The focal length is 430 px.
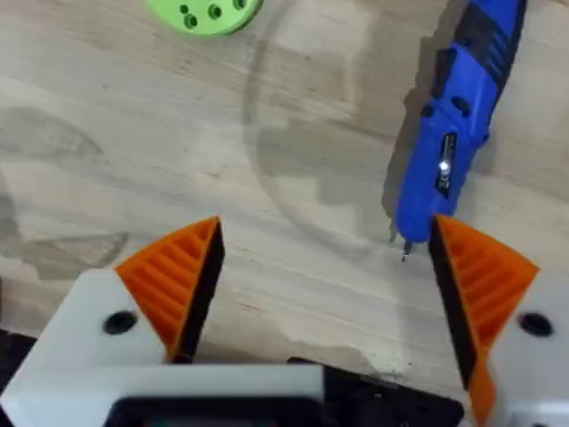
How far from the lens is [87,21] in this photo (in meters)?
0.34

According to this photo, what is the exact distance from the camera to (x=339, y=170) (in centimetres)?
36.9

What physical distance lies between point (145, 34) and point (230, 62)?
6.8 centimetres

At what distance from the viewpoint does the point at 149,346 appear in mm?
113

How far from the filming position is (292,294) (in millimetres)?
427

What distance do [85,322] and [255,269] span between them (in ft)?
0.98

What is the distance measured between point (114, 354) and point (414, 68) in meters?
0.30

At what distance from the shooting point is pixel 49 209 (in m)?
0.41

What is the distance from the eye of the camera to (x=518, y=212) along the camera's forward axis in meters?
0.37

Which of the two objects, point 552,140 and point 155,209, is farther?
point 155,209

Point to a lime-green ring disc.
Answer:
(206, 13)

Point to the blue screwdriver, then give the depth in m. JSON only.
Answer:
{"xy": [453, 132], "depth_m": 0.305}

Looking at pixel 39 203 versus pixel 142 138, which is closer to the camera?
pixel 142 138

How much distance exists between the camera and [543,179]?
35.4cm

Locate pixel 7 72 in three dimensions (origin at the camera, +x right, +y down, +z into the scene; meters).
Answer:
(-0.222, -0.113, 0.364)

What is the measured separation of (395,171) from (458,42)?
114 mm

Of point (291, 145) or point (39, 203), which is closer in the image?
point (291, 145)

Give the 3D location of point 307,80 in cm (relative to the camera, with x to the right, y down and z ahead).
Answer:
(1.8, -10.6, 34.1)

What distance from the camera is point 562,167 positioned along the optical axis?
1.141 ft
